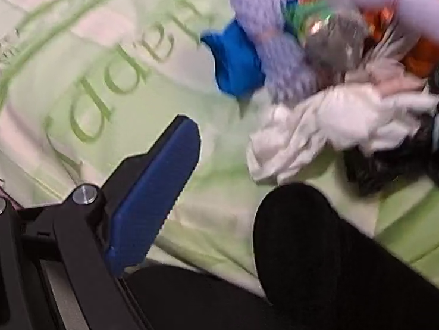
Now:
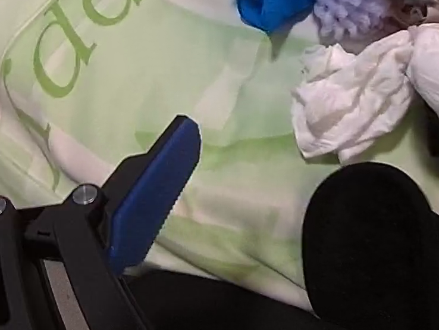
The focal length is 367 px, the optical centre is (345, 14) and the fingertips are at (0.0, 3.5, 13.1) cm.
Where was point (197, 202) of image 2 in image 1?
[183, 212]
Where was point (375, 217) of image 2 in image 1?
[296, 219]
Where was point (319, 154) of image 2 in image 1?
[263, 178]
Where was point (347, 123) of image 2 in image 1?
[281, 155]
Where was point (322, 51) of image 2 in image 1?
[269, 109]
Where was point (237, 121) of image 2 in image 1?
[214, 159]
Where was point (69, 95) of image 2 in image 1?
[97, 142]
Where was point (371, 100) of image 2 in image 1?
[297, 140]
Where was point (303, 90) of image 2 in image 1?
[253, 135]
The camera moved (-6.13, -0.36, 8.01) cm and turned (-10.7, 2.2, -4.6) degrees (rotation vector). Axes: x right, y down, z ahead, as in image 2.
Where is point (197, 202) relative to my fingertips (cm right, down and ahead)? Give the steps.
Match in image 1: (183, 212)
Lens distortion: too large to triangulate
Estimated depth: about 15.6 cm
Right of the camera: about -7.5 cm
Down from the camera: about 9.4 cm
From the fingertips = (right, down, depth) - fingertips = (-7.5, 9.4, 15.6) - (0.0, 3.5, 13.1) = (-7.5, 5.9, 2.5) cm
Would the fingertips close on that exact spot? no
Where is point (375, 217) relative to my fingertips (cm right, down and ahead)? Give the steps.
Match in image 1: (296, 219)
Lens distortion: too large to triangulate
Estimated depth: about 14.6 cm
Right of the camera: about 1.3 cm
Down from the camera: about 9.1 cm
From the fingertips = (right, down, depth) - fingertips = (1.3, 9.1, 14.6) - (0.0, 3.5, 13.1) = (1.3, 5.6, 1.5) cm
Would the fingertips close on that exact spot? no
